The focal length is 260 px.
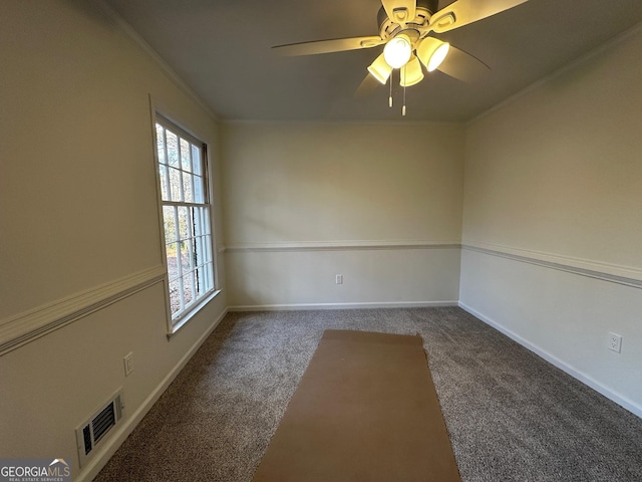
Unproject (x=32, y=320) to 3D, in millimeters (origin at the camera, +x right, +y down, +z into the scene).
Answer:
(-1102, 305, 1001)

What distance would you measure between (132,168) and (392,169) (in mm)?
2708

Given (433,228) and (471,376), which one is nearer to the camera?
(471,376)

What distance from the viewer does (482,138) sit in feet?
9.88

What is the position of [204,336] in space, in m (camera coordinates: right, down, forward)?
(-1.17, 0.96, 2.62)

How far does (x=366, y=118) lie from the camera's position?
315cm

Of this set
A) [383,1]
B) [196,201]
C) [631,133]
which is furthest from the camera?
[196,201]

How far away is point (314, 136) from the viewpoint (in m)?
3.21

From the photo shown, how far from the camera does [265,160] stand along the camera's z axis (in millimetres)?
3219

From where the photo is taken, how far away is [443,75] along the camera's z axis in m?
2.13

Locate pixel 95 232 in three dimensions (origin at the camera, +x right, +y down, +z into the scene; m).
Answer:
(-1.13, -0.04, 1.32)

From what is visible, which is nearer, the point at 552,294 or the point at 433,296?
the point at 552,294

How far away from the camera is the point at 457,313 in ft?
10.7

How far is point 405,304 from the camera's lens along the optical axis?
348 centimetres

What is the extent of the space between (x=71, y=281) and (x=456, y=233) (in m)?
3.69

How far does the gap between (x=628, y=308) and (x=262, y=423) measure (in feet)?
7.88

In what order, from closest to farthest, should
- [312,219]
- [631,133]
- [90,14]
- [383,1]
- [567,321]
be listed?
[383,1]
[90,14]
[631,133]
[567,321]
[312,219]

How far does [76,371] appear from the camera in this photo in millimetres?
1203

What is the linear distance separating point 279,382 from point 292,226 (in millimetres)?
1848

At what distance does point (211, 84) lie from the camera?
89.4 inches

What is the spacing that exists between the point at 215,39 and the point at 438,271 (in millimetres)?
3323

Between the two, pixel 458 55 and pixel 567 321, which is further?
pixel 567 321

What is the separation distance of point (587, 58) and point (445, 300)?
8.74 feet
